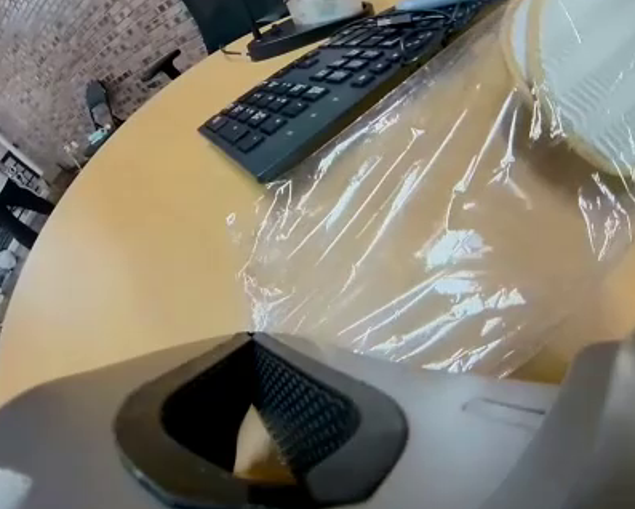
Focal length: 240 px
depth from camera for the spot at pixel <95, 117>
It's 134.2 cm away.
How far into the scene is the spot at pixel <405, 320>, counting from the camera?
About 8.4 cm from the camera.
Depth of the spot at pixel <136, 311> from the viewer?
Close to 13.9 cm.
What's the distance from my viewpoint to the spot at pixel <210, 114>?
Somewhere near 23.3 cm.
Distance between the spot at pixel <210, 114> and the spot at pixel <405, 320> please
28.3 cm
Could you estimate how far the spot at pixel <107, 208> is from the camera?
I'd estimate 21.0 cm.
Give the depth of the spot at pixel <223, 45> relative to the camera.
The depth is 79.2 cm.
